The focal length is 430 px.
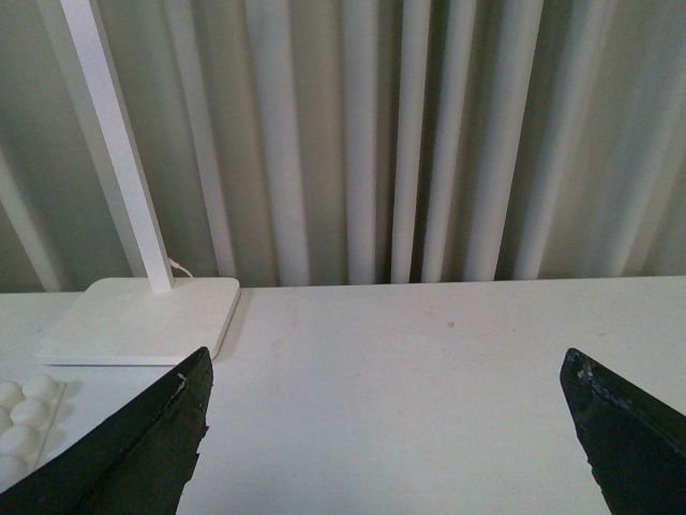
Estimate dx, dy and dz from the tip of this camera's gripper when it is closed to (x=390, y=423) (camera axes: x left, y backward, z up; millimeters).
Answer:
(-36, -297, -127)

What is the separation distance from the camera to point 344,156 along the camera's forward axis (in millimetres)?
571

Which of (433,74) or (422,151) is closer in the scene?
(433,74)

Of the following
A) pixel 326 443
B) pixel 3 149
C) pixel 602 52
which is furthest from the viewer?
pixel 3 149

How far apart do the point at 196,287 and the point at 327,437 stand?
28.9cm

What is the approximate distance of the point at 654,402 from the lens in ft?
0.26

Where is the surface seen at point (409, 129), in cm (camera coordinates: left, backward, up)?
(-8.1, -51.8, 16.2)

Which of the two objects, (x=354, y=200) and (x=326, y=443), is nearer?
(x=326, y=443)

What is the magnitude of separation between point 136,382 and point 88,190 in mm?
309

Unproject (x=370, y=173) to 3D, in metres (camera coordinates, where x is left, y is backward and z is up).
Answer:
(-0.035, -0.557, 0.117)

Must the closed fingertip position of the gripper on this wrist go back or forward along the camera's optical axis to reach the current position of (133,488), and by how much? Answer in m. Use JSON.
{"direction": "back", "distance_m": 0.031}

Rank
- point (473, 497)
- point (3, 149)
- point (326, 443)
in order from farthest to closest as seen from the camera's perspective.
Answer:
1. point (3, 149)
2. point (326, 443)
3. point (473, 497)

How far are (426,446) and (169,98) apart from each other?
501mm

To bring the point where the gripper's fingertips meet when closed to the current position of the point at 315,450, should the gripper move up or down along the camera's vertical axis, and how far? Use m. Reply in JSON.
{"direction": "down", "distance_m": 0.143}

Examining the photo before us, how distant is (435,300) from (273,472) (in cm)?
30.3

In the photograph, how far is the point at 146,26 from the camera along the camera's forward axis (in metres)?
0.50

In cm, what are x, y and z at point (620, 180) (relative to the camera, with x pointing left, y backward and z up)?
(-38.0, -58.2, 11.3)

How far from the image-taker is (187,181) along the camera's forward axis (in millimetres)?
592

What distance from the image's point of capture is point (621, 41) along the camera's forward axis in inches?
19.69

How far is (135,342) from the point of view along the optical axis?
476mm

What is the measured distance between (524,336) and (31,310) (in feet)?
2.06

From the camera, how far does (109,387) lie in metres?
0.44

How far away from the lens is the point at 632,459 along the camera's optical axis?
0.256 ft

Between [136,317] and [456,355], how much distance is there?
14.99 inches

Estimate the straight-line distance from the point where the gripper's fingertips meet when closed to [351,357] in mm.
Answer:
384

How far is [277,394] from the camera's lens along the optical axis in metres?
0.43

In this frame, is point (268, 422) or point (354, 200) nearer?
point (268, 422)
